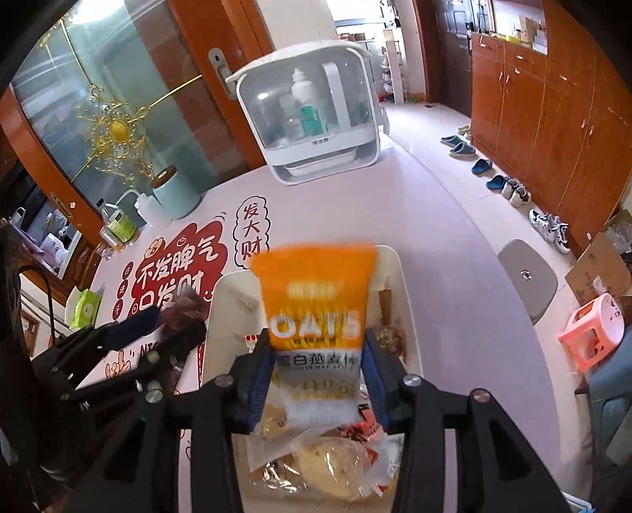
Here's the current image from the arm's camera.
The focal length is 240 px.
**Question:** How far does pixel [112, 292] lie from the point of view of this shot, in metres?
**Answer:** 0.539 metres

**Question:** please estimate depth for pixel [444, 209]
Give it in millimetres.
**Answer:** 391 millimetres

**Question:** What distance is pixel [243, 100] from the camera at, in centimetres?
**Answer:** 35.3 centimetres

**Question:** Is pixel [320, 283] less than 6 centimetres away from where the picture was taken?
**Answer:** no

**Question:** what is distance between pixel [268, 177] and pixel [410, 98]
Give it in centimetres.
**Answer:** 288.8 centimetres

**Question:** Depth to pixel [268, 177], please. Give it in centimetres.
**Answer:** 59.0 centimetres

